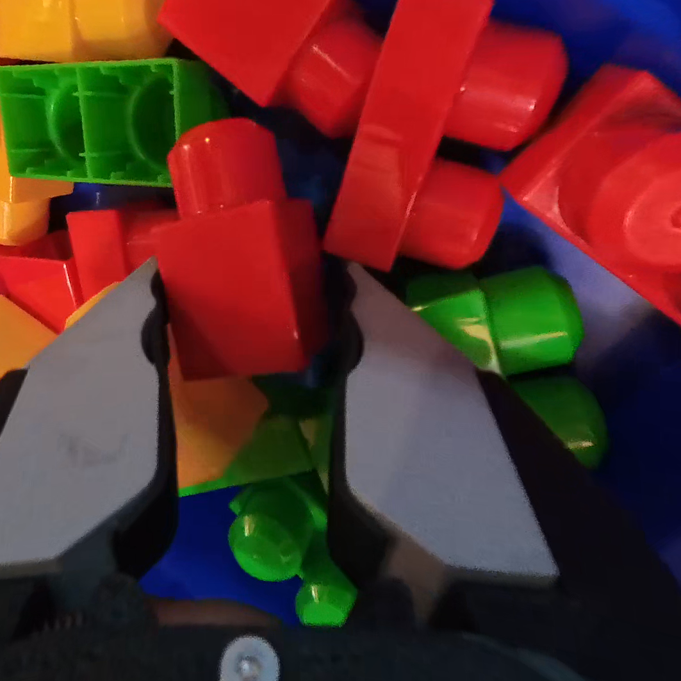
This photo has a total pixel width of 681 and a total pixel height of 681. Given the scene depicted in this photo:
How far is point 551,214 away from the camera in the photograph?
0.388 feet

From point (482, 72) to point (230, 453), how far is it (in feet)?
0.37

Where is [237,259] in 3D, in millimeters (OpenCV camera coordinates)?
(-23, -18, 109)

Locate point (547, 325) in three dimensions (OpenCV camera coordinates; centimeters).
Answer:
(4.8, -0.4, 13.5)

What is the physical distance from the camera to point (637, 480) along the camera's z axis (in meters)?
0.14

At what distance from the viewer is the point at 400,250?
5.45 inches

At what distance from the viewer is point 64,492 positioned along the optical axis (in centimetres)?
6.7

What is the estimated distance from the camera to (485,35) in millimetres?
113

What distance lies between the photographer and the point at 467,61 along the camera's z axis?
0.365 feet

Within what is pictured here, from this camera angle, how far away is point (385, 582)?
2.51 inches

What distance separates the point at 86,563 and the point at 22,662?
0.01 meters

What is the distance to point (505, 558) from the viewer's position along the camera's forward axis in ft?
0.23

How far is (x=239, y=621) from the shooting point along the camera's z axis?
16.5 cm

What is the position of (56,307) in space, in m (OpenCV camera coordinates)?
(-0.098, -0.011, 0.162)

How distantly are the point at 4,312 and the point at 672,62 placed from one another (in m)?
0.19
